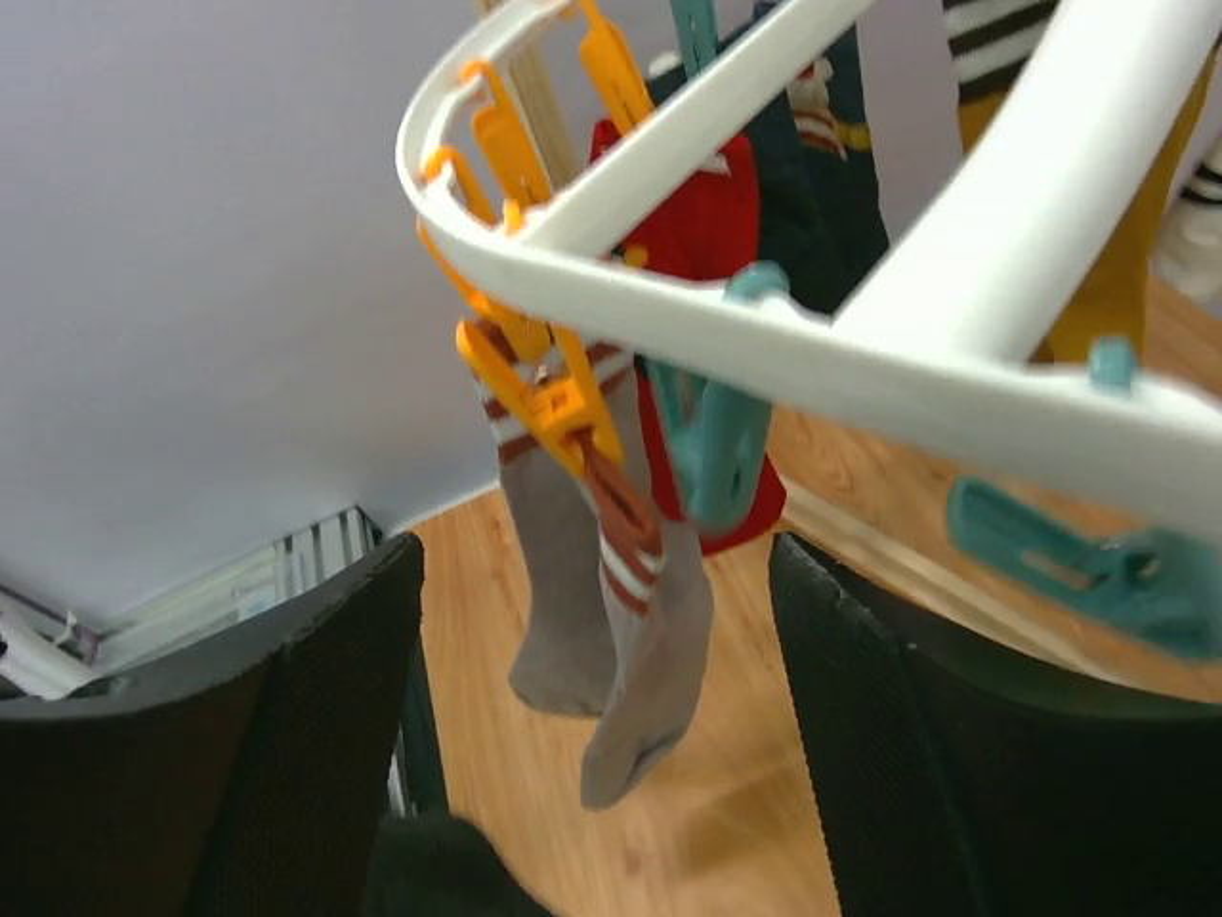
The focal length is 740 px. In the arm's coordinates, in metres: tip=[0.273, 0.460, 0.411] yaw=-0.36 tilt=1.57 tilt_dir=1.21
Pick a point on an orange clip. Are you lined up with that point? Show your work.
Orange clip: pixel (545, 402)
Where the gripper would land if it went straight down: (772, 900)
Gap right in the picture ~ -0.016 m
Gap up in the picture ~ 0.053 m
Picture right, in the arm's axes = (cos(yaw), sin(yaw)) = (cos(-0.36), sin(-0.36)) = (0.936, -0.352)
Picture up, in the arm's axes = (-sin(yaw), cos(yaw)) = (0.352, 0.936)
Move = gap right * picture right + gap up * picture up = -0.016 * (0.936, -0.352) + 0.053 * (0.352, 0.936) = (0.004, 0.055) m
Goal = tip + move = (0.273, 0.460) + (0.004, 0.055) = (0.277, 0.515) m
Distance to move = sqrt(0.004**2 + 0.055**2) = 0.055 m
Lined up (within 0.02 m)? 0.055 >= 0.02, so no
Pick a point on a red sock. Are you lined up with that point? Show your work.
Red sock: pixel (697, 230)
Where the gripper would land if it went straight down: (772, 900)
Gap right in the picture ~ 0.027 m (as if seen from straight overhead; perspective puts the point's pixel left of the landing spot)
Gap up in the picture ~ 0.200 m
Picture right, in the arm's axes = (cos(yaw), sin(yaw)) = (cos(-0.36), sin(-0.36)) = (0.936, -0.352)
Picture up, in the arm's axes = (-sin(yaw), cos(yaw)) = (0.352, 0.936)
Move = gap right * picture right + gap up * picture up = 0.027 * (0.936, -0.352) + 0.200 * (0.352, 0.936) = (0.096, 0.178) m
Goal = tip + move = (0.273, 0.460) + (0.096, 0.178) = (0.369, 0.638) m
Distance to move = sqrt(0.096**2 + 0.178**2) = 0.202 m
Lined up (within 0.02 m)? 0.202 >= 0.02, so no
